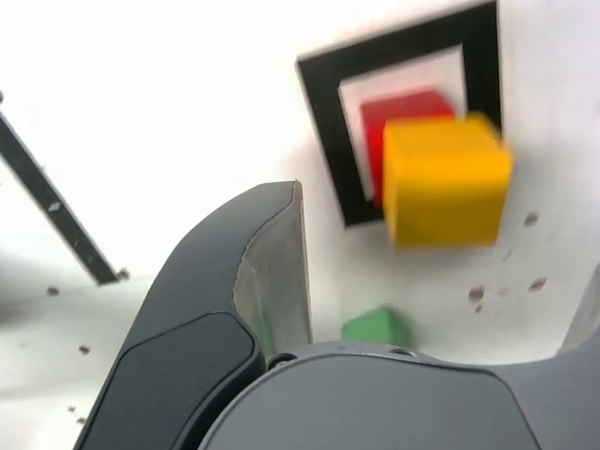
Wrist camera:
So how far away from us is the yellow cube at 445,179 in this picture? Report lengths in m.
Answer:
0.146 m
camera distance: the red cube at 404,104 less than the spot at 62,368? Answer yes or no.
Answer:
Yes
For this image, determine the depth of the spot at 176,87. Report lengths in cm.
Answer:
21.1 cm
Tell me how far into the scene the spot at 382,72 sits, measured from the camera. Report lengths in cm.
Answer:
20.0 cm
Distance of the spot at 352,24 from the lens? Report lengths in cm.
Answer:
18.9 cm
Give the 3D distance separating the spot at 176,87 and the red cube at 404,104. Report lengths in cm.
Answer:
12.0 cm
